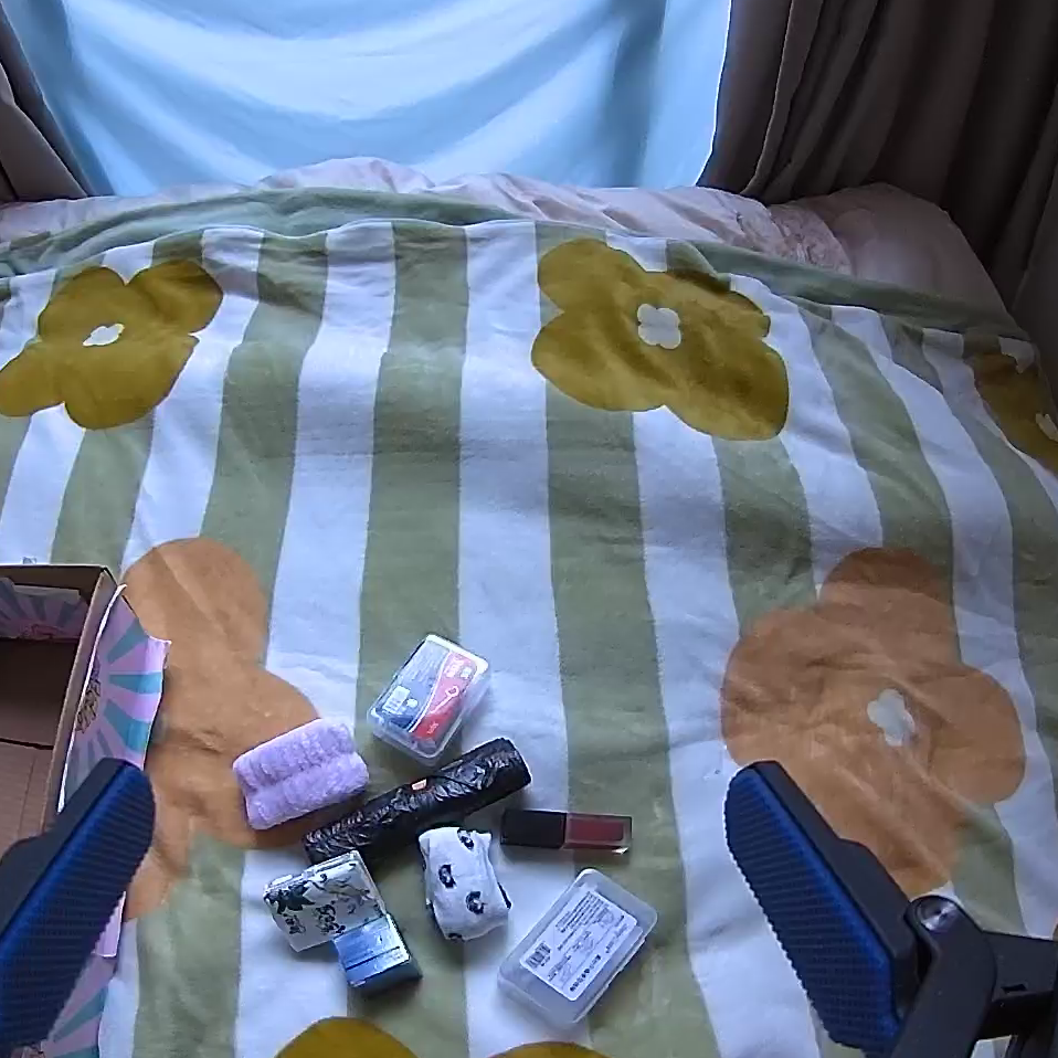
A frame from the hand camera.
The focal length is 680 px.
Does the lilac towel roll come before or after the image centre in a left-to-right scan? Answer: before
If crop_x is updated from the lilac towel roll's center x to the spotted sock located at column 464, row 884's center x, does the crop move toward the right or left? Answer: right
Assuming grippers parked at each side edge of the image and the closer one picks things up, will the right gripper pick up the floral pouch? Answer: no
For a person standing opposite the camera and facing it, which side of the floral pouch is the red lipstick on from their point of view, right or left? Answer: left
